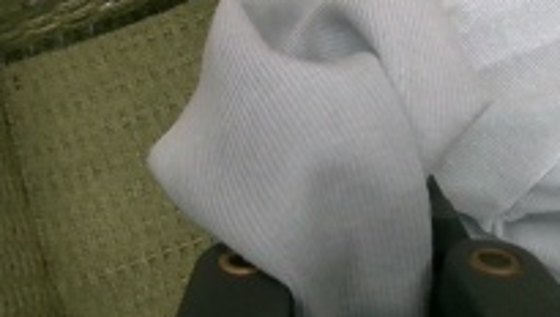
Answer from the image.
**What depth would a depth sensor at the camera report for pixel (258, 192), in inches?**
3.1 inches

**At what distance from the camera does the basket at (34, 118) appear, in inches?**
17.5 inches

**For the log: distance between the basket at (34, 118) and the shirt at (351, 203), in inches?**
16.5 inches

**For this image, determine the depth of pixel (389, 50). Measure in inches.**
3.4 inches

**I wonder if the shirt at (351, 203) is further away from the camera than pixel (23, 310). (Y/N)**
N

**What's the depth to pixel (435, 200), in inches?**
3.6 inches

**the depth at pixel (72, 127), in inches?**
17.4 inches

